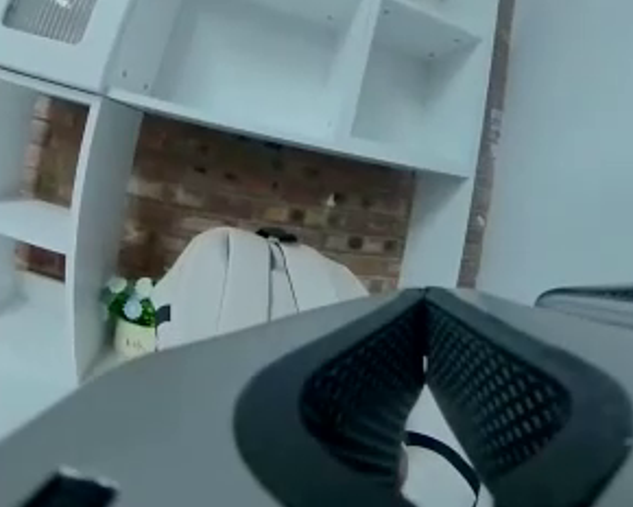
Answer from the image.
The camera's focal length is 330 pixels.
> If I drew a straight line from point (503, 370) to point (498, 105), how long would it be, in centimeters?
Roughly 111.4cm in a straight line.
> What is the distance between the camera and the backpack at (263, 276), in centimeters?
I'd say 54.1cm.
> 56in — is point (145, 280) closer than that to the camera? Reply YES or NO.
YES
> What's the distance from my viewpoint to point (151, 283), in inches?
Depth: 27.9in.
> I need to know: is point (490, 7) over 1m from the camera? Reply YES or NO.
NO
